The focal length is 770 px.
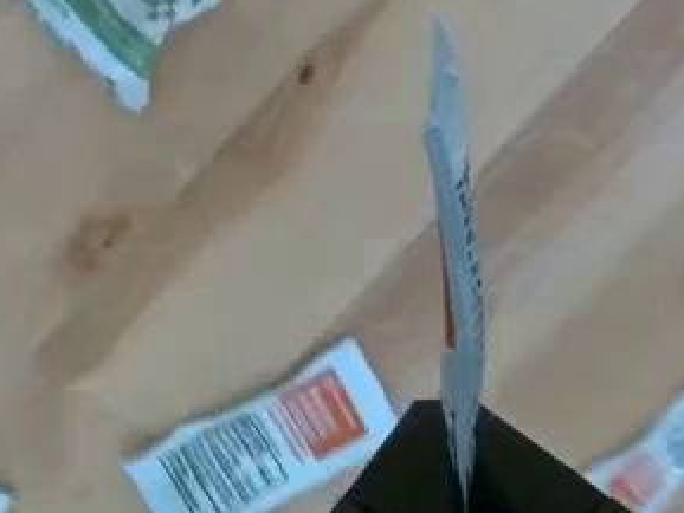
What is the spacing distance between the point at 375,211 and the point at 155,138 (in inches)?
1.97

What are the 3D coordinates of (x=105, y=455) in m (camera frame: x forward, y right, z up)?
(0.177, -0.055, -0.046)

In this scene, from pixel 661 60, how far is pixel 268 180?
97 millimetres

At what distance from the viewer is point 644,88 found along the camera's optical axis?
0.595ft

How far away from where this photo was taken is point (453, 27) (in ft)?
0.54

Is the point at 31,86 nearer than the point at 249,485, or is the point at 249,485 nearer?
the point at 31,86

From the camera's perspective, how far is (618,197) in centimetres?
18.9

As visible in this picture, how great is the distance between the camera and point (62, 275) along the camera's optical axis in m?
0.16

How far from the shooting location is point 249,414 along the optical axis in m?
0.18

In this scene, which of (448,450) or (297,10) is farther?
(297,10)

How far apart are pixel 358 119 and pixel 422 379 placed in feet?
0.22

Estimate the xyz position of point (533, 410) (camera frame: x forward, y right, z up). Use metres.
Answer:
(0.204, 0.052, -0.042)

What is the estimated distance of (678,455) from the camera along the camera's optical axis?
22.2 centimetres

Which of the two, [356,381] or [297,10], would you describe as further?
[356,381]

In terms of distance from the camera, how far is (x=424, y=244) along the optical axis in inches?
7.10

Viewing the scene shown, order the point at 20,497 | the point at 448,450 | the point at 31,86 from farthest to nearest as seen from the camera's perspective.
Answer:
the point at 20,497
the point at 31,86
the point at 448,450

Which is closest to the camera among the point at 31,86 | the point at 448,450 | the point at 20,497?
the point at 448,450

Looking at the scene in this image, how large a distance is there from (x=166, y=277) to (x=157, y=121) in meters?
0.03

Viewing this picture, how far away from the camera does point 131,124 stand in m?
0.16

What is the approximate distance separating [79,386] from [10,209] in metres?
0.04

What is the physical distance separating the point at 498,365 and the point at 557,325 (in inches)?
0.74

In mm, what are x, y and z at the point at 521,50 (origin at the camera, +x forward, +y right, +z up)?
(171, 40, 46)

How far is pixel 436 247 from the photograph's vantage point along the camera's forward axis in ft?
0.59
